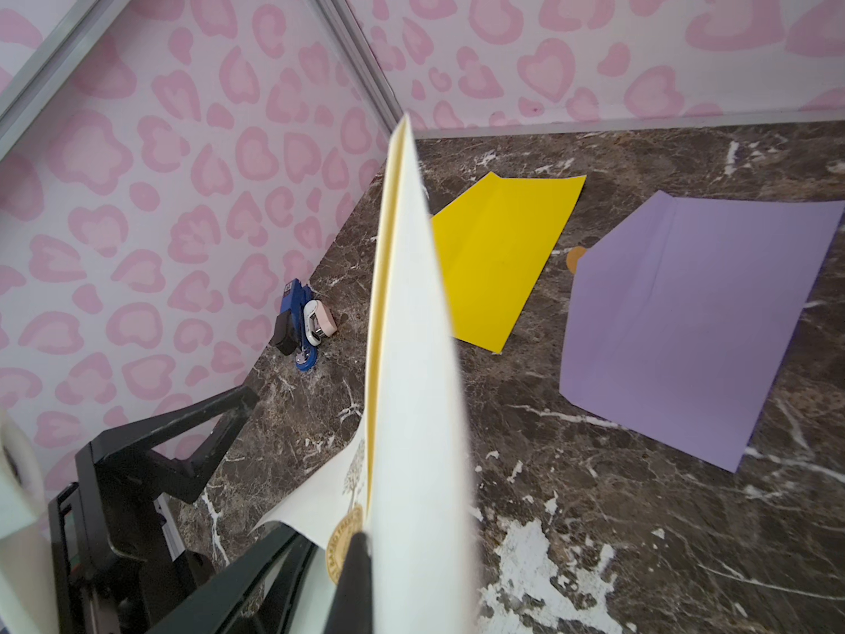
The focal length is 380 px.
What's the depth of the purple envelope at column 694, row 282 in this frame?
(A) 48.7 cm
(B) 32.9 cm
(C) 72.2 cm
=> (B) 32.9 cm
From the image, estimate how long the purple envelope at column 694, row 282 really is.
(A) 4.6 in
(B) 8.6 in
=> (B) 8.6 in
